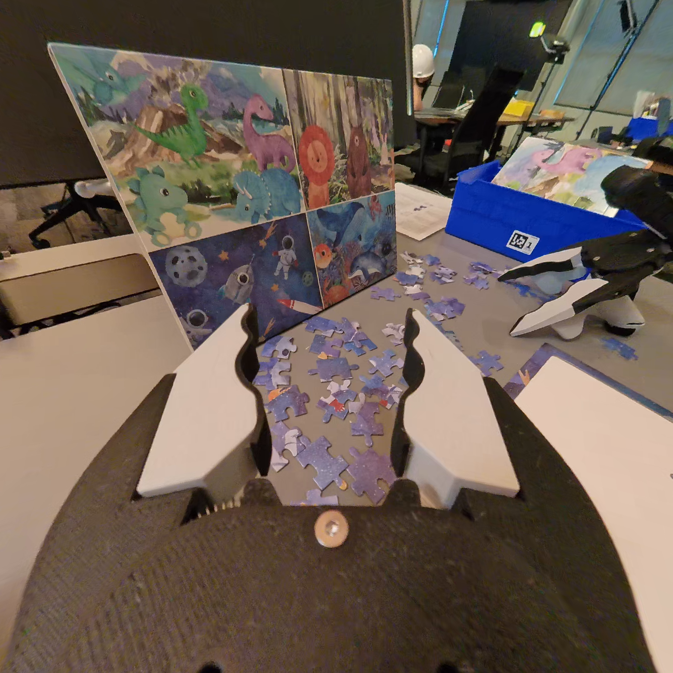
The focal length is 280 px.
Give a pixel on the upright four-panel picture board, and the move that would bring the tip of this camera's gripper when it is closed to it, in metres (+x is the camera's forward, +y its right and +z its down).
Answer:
[237,182], offset (0.081, -0.082, -0.113)

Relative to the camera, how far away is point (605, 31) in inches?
163.02

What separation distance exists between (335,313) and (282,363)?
0.100 m

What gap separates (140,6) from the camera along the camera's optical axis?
0.190 meters

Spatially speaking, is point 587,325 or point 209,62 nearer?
point 209,62

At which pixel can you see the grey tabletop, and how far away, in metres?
(491, 309), 0.381 metres

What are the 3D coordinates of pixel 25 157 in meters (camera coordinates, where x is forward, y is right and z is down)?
(0.171, -0.188, -0.108)

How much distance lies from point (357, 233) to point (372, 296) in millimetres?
81

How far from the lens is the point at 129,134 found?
0.590 feet

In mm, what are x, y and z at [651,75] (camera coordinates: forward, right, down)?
(4065, 4534, -3752)

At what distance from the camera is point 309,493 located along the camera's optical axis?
196 millimetres

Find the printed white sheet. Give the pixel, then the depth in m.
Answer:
(419, 215), 0.610 m

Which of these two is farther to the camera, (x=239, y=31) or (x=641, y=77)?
(x=641, y=77)

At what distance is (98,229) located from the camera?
5.830 ft

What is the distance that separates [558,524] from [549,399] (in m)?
0.279

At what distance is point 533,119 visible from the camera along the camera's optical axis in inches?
124.38

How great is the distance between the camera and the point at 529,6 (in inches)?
151.90

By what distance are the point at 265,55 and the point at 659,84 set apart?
6945 mm

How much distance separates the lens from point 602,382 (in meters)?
0.300

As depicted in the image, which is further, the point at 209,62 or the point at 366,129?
the point at 366,129

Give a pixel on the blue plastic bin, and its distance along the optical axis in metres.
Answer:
[509, 215], 0.464 metres
